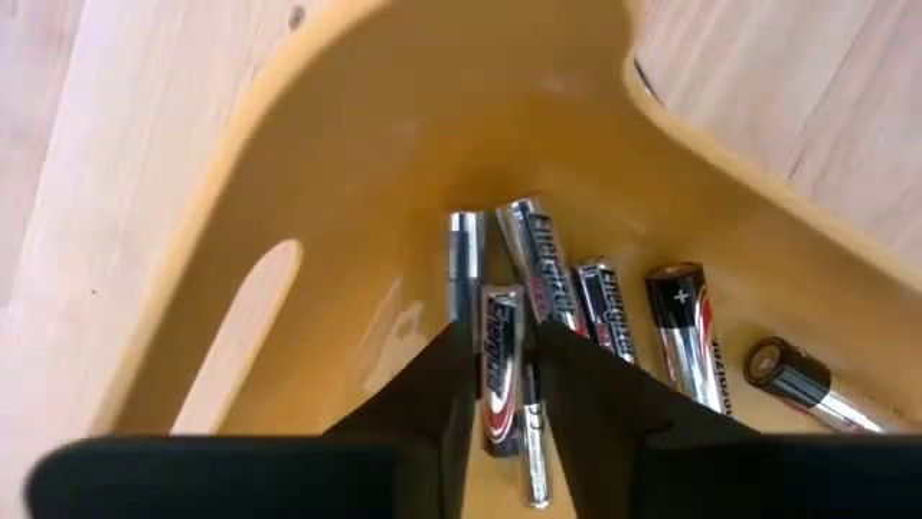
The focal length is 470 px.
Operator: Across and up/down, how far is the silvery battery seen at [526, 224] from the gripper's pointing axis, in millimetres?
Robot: Right 5 millimetres, up 25 millimetres.
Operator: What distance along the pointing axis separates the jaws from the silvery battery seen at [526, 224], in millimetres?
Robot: 16 millimetres.
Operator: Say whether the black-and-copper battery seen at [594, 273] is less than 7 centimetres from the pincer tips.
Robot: Yep.
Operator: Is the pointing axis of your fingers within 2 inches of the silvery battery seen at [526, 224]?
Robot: Yep.
